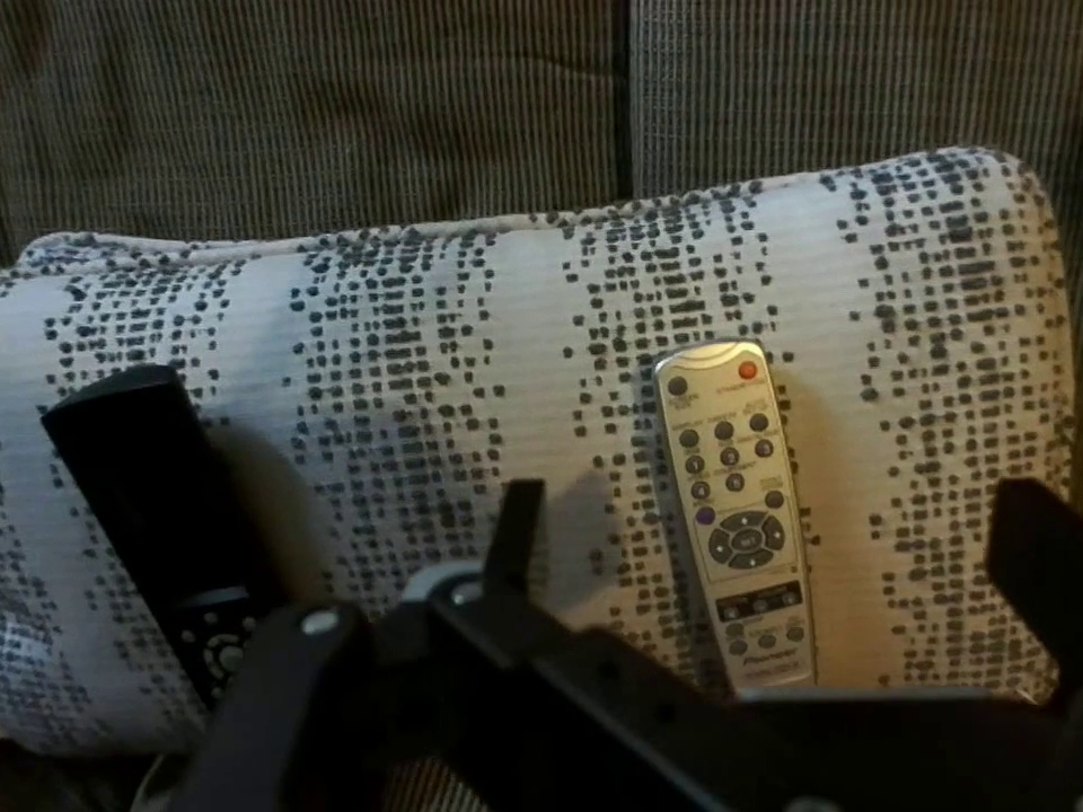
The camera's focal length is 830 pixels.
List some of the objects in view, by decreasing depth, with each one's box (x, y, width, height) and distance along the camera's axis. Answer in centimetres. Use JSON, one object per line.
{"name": "black remote control", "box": [42, 365, 242, 342], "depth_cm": 33.1}
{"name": "silver remote control", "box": [654, 342, 162, 348], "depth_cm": 32.0}

